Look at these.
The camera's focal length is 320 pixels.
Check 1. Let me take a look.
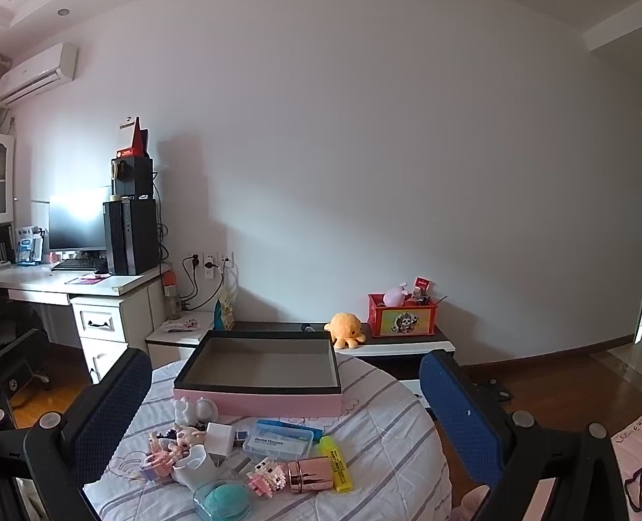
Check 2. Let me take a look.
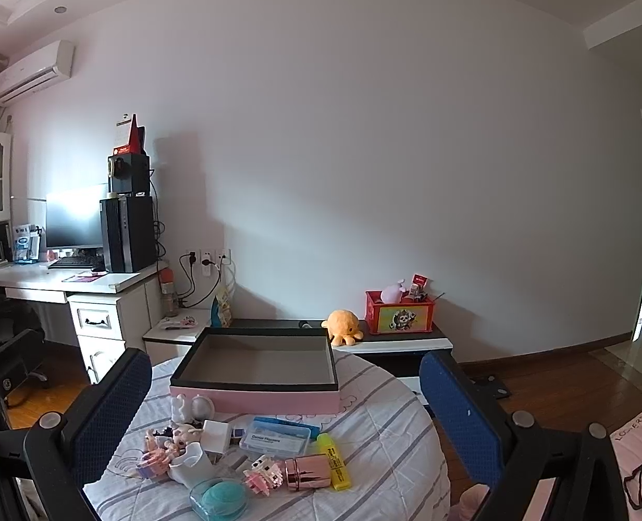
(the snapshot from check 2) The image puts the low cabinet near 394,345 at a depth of 141 cm.
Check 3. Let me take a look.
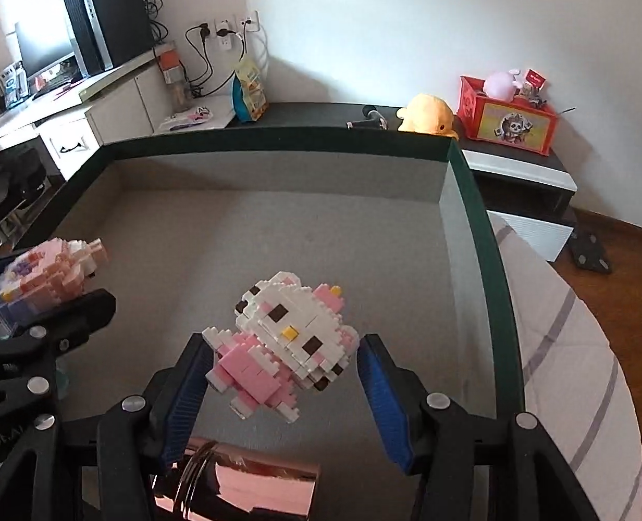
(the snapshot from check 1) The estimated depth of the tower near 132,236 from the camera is 130 cm.
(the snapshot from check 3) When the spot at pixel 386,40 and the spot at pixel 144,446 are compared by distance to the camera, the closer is the spot at pixel 144,446.
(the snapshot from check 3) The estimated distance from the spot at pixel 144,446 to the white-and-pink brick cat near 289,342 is 5 cm.
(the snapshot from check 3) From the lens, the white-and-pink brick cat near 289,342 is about 10 cm away.
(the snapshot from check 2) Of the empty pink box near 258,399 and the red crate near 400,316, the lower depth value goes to the empty pink box.
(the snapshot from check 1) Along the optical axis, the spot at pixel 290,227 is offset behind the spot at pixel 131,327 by 43 cm.
